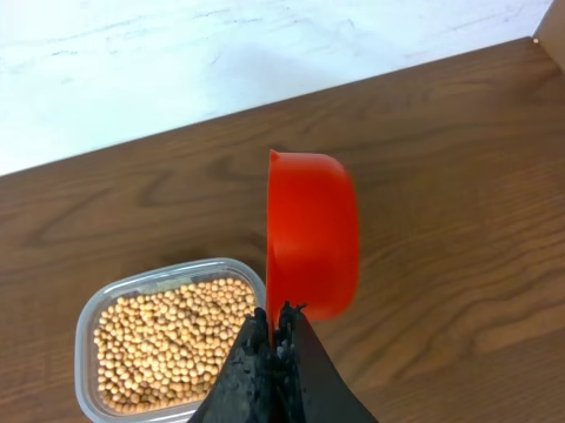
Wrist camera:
1. How long would a straight line from the white wall at (126, 71) to the tan beans at (175, 341) be? A rough figure will do.
roughly 28 centimeters
2. I'd like the distance from the camera to point (90, 53). A rough figure will do.
Estimated at 37 centimeters.
3. How far into the scene is the white wall at (126, 71), counting from the camera? A rough figure will do.
Depth: 40 centimeters.
4. Depth of the tan beans at (175, 341) from the viewer? A rough figure will do.
The camera is 31 centimeters from the tan beans at (175, 341).
5. If you stretched a string from point (558, 169) straight to point (418, 88), how long would it be? A rough figure will do.
About 19 centimeters.
